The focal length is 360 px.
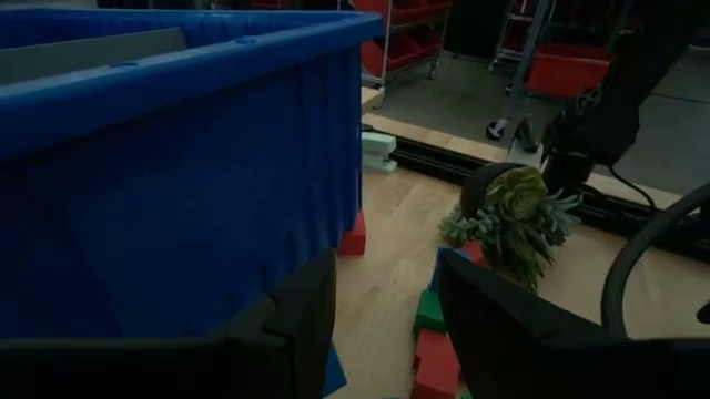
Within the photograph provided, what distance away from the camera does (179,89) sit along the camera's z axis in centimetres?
13.5

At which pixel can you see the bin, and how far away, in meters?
(266, 188), 0.220 meters

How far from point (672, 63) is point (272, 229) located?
1.316ft

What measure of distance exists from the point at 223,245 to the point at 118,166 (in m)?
0.07

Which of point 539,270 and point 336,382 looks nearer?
point 336,382

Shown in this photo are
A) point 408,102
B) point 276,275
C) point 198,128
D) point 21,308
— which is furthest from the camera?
point 408,102

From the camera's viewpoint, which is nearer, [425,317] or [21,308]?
[21,308]

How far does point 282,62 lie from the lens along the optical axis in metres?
0.19

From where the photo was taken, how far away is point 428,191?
0.54 m

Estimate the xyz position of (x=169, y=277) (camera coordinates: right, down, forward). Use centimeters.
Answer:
(-8.5, 3.4, 16.2)

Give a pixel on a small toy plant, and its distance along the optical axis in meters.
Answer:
(516, 216), 0.382 meters

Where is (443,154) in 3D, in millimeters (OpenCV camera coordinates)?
(143, -81, 602)

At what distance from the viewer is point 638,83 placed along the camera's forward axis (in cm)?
36.2

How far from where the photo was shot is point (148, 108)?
126mm

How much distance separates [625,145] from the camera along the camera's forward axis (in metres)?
0.41

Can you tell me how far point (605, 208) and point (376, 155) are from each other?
0.34 meters

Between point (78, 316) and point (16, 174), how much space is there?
55mm

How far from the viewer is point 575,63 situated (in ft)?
6.50

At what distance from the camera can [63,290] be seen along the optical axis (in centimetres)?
12.0
